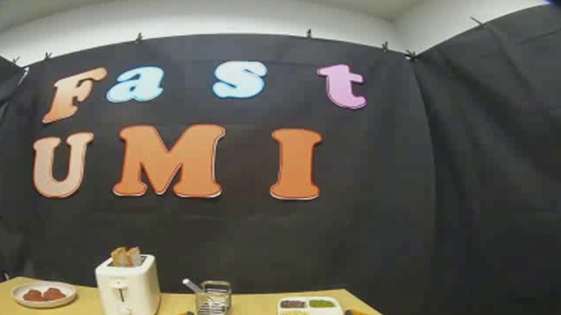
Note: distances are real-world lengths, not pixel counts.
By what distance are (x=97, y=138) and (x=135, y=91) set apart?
0.246m

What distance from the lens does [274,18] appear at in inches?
48.93

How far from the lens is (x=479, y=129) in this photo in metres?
0.816

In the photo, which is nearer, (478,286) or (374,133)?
(478,286)

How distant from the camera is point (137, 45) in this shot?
99.8 centimetres

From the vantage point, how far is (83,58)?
0.957 m

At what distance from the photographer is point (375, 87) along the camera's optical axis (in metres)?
1.084

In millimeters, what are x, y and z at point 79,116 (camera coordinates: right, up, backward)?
(-773, 232, -894)

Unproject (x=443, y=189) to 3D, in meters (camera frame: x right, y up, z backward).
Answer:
(0.635, -0.109, -0.958)

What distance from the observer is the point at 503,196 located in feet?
2.279

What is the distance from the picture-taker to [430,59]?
40.65 inches

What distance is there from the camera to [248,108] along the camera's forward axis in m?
0.981

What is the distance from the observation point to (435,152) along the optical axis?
102.1 cm

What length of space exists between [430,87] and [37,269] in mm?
1844

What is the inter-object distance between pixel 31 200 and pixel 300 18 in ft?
5.054

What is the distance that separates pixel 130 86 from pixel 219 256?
80.6 centimetres

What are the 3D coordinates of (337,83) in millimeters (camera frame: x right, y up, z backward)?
(219, 339, -1057)

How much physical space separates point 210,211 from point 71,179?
56.5 cm

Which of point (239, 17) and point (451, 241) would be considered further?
point (239, 17)

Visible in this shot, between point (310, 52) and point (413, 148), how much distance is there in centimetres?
58.8

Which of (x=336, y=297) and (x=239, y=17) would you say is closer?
(x=336, y=297)
